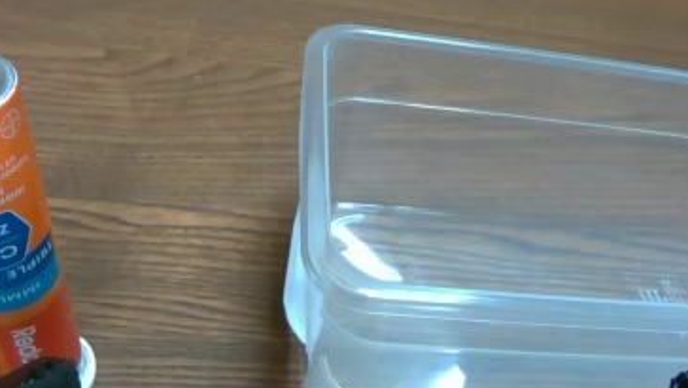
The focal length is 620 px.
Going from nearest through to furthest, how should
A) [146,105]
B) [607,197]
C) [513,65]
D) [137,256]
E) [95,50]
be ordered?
[513,65], [137,256], [607,197], [146,105], [95,50]

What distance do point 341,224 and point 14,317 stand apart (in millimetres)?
161

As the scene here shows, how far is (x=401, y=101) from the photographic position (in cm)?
26.0

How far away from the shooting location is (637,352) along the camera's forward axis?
0.637ft

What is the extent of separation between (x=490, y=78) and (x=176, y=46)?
8.51 inches

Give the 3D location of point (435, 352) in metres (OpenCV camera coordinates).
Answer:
(0.029, 0.050, 0.195)

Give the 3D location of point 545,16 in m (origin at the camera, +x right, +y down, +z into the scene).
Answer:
(0.169, -0.149, 0.503)

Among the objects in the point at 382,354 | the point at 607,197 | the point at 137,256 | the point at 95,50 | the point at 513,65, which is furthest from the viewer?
the point at 95,50

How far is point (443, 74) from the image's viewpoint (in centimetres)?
25.0

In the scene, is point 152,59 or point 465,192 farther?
point 152,59

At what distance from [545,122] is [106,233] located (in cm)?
20.2

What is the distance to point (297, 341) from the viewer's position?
0.257 m

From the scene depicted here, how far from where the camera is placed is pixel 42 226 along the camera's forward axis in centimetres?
16.4

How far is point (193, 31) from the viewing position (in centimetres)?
40.0

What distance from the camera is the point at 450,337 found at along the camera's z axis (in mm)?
186

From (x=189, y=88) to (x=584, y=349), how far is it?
260 millimetres

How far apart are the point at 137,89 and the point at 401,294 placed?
0.241 metres

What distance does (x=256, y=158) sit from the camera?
1.079ft

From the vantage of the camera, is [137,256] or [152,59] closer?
[137,256]

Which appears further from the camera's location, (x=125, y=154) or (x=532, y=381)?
(x=125, y=154)

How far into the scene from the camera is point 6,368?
190 millimetres

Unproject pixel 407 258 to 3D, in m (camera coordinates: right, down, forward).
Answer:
(0.031, 0.031, 0.298)

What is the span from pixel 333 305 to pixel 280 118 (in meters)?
0.198
